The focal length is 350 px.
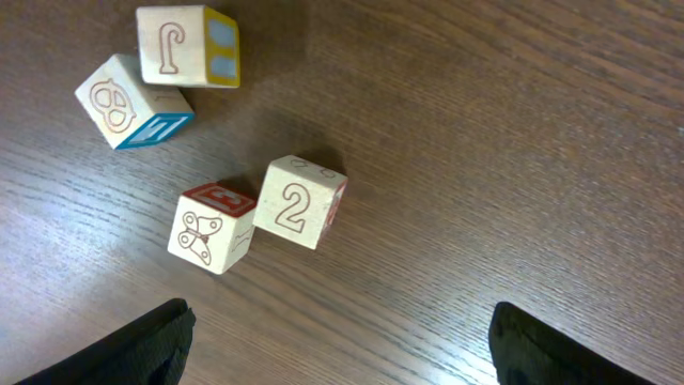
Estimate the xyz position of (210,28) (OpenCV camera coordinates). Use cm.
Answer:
(-5.3, -6.7, 14.2)

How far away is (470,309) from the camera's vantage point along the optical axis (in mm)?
174

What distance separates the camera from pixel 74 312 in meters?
0.225

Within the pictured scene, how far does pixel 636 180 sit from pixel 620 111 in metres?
0.031

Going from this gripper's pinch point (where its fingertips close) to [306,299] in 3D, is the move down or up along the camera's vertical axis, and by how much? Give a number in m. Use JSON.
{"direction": "down", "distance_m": 0.025}

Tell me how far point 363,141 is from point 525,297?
10.9 centimetres

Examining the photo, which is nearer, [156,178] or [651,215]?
[651,215]

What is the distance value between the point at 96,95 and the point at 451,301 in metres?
0.193

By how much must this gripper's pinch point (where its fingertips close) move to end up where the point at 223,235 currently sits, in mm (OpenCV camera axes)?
(-52, -15, 61)

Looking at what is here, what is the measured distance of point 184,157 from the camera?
0.186 meters

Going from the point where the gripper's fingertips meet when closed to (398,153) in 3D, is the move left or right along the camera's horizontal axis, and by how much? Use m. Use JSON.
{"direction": "right", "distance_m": 0.028}

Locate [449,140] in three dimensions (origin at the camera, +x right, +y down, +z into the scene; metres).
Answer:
(0.050, -0.023, 0.159)

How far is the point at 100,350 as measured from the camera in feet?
0.212

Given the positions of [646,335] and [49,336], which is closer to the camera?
[646,335]

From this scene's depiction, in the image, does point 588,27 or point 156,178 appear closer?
point 588,27

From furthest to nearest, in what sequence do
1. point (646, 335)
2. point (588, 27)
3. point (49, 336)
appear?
1. point (49, 336)
2. point (646, 335)
3. point (588, 27)

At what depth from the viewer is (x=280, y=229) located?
0.150 metres

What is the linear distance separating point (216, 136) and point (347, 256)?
0.302 ft

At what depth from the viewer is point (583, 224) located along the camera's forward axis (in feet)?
0.509

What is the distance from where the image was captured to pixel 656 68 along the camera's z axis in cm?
13.8

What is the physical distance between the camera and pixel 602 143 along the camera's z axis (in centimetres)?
14.7

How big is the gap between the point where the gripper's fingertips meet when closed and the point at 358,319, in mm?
99

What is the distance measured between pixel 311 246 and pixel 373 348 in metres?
0.079

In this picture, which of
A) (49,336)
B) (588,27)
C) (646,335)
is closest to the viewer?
(588,27)

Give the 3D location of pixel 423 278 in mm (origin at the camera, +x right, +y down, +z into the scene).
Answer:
(43, 44, 175)

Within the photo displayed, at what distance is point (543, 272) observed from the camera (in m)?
0.163

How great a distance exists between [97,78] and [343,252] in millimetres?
138
